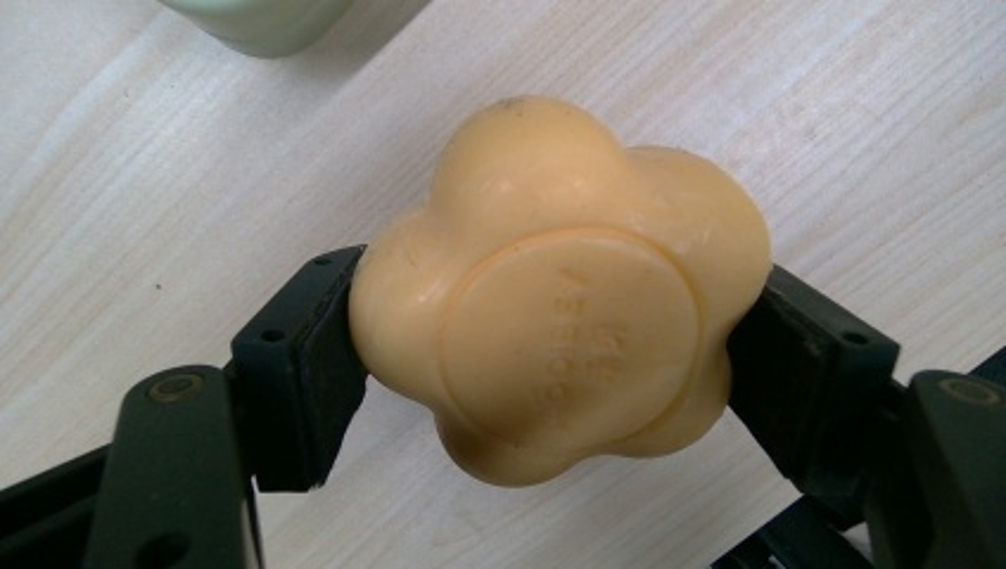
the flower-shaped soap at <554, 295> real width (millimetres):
62
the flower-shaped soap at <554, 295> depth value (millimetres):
72
